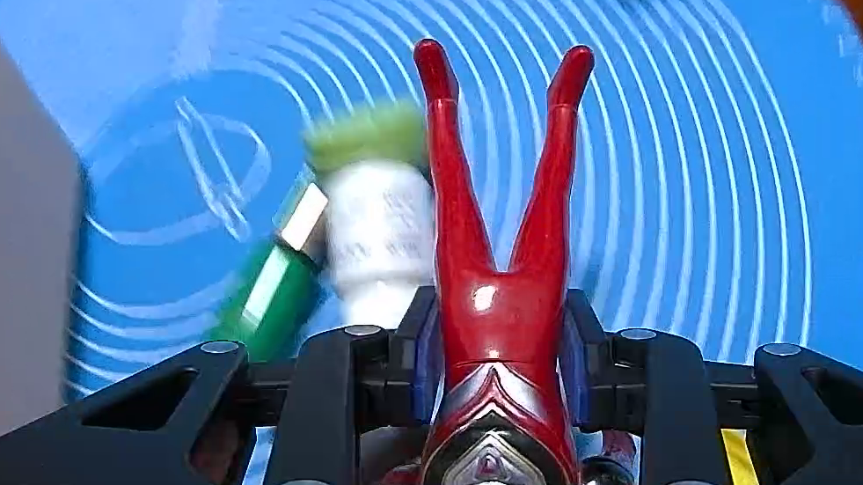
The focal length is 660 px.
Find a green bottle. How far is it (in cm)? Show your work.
Pixel: (278, 286)
Opposite edges: (252, 254), (319, 289)
Span in pixels = √((319 - 252)² + (289 - 254)²) = 76 px
Real span ≈ 2.7 cm
Distance = focal length × real span / span in pixels = 660 × 2.7 / 76 = 23.4 cm
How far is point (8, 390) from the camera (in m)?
0.167
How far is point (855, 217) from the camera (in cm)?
24.0
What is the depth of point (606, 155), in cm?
26.5
